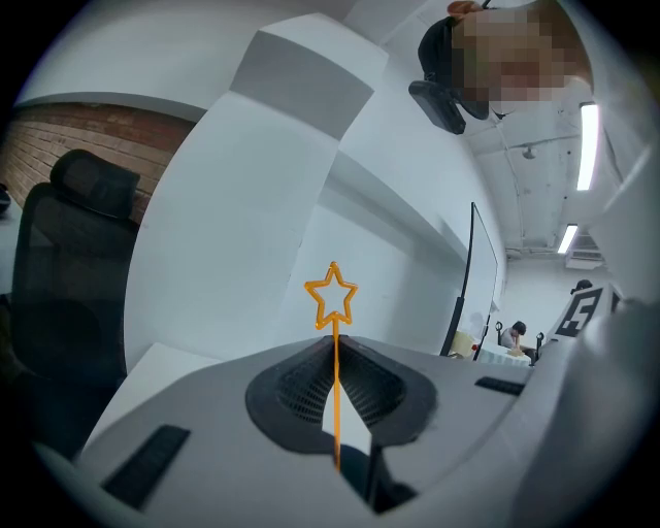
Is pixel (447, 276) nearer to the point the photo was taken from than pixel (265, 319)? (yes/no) no
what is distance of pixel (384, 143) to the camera Depth: 560 millimeters.
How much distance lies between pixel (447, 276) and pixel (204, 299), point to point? ~1545 millimeters
